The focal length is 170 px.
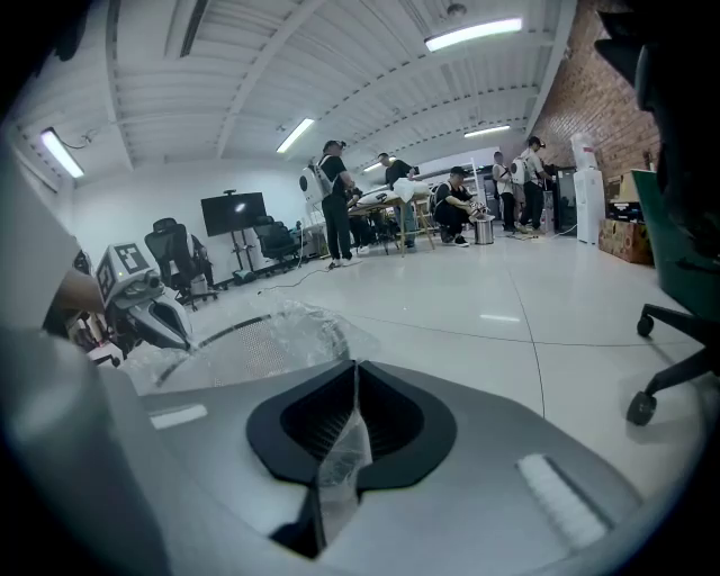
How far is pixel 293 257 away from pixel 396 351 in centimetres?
377.2

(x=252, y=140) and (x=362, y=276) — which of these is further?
(x=252, y=140)

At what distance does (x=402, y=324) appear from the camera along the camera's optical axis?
62.3cm

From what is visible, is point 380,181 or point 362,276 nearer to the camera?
point 362,276

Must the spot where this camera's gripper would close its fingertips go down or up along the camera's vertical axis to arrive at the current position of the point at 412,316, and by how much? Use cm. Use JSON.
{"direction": "down", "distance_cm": 8.3}

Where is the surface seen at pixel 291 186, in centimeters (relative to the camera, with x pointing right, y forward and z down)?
(-174.5, 385.9, -250.1)

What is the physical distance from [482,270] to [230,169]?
460.9 centimetres

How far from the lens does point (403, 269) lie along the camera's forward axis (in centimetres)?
143.5

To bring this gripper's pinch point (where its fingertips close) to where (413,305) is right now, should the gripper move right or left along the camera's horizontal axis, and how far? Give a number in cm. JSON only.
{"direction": "right", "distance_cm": 25.6}

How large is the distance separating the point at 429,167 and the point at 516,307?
19.270ft

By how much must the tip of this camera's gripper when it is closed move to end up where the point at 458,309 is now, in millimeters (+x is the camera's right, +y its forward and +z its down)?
(408, 523, 56)

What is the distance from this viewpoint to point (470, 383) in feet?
1.014

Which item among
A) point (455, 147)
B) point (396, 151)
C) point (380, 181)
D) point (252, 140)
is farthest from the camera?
point (380, 181)

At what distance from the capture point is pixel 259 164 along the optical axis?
3.166 m

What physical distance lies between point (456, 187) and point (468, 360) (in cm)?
252.5

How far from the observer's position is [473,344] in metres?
0.424

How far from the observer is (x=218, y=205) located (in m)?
2.397

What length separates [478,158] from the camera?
3897mm

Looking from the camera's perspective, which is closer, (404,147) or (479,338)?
(479,338)

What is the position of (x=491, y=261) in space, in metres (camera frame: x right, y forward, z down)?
(1.045, 1.149, -0.172)

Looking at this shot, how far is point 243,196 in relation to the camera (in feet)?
8.943

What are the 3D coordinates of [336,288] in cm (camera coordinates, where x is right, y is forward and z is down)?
(-17.2, 127.3, 4.1)

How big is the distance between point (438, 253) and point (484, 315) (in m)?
1.402

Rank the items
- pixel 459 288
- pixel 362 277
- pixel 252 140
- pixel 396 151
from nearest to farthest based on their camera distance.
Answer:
pixel 459 288
pixel 362 277
pixel 252 140
pixel 396 151

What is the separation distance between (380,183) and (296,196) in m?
3.107

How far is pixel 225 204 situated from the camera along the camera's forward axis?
248.5 cm

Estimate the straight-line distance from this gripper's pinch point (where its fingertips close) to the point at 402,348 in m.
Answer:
0.434
